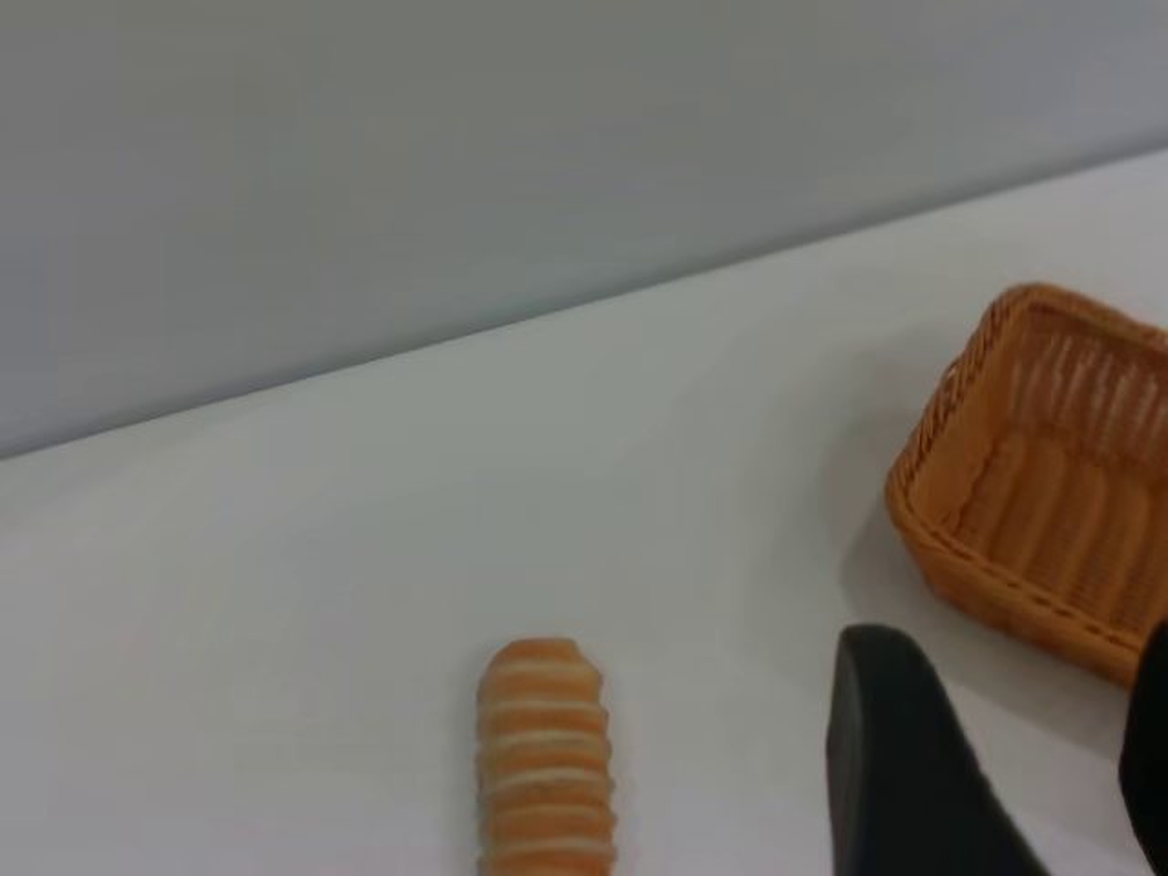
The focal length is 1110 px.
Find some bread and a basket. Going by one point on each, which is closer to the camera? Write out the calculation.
Bread: at (544, 767), depth ≈ 51.2 cm
Basket: at (1050, 511), depth ≈ 62.9 cm
Compare the depths: 51.2 < 62.9
Closer: bread
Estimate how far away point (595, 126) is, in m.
0.689
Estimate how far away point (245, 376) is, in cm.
73.7
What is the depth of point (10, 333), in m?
0.649
